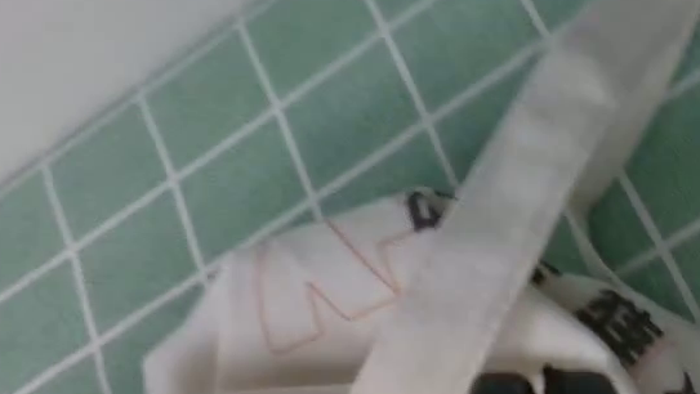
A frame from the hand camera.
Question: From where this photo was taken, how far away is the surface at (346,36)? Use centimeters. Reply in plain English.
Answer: That's 38.8 cm.

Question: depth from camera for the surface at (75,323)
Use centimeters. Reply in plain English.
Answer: Roughly 40.5 cm from the viewpoint.

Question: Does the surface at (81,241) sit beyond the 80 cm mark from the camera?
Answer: No

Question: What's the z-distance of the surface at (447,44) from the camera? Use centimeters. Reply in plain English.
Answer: That's 36.9 cm.

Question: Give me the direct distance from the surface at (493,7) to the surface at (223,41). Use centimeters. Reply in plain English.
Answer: That's roughly 10.0 cm.

